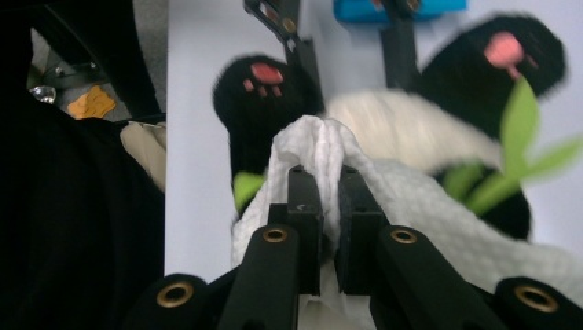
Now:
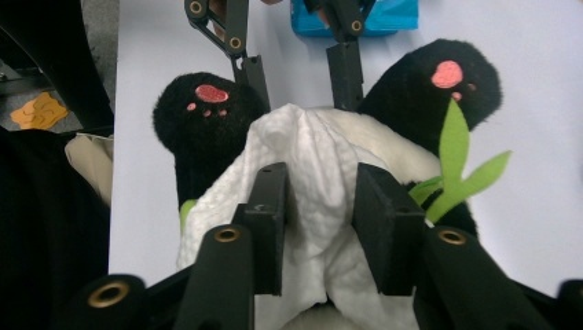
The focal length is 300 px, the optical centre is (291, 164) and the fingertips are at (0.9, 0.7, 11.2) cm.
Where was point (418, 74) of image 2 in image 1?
[473, 53]
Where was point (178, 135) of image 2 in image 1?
[235, 112]
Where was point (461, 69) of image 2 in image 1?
[521, 45]
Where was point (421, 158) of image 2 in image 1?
[471, 137]
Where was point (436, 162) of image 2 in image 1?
[489, 142]
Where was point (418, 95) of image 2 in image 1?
[472, 73]
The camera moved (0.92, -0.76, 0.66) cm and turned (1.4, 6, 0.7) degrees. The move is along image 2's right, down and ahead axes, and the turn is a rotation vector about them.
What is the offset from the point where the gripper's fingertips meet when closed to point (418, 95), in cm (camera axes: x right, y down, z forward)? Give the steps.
Match in image 1: (472, 73)
Lens distortion: small, but the point shifts too little to triangulate reliably
Depth by eye ≈ 12.7 cm
Right of the camera = (x − centre x) × depth / focal length = (418 − 291) × 12.7 / 300 = 5.4 cm
Down from the camera = (y − centre y) × depth / focal length = (95 − 164) × 12.7 / 300 = -2.9 cm
From the fingertips = (right, down, depth) − fingertips = (5.4, -2.9, 12.7) − (0.9, 0.7, 11.2) = (4.5, -3.6, 1.5) cm
If I closed now, would that point be between the fingertips? no
